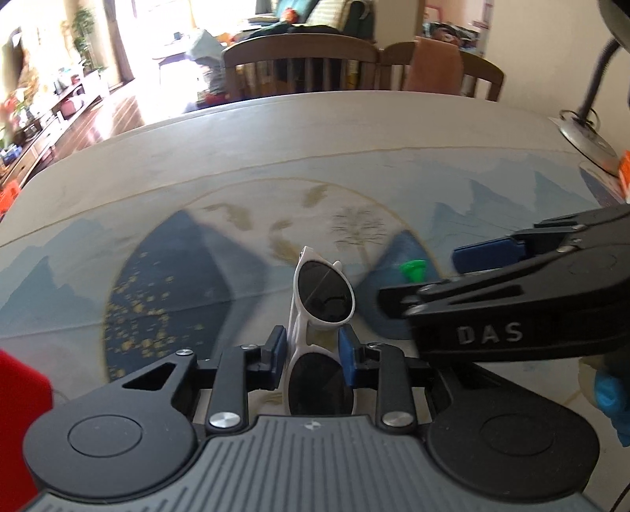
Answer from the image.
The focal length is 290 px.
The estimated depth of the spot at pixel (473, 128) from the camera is 34.9 centimetres.
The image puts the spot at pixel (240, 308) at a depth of 18.4 centimetres.
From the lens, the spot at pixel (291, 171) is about 27.2 centimetres away.
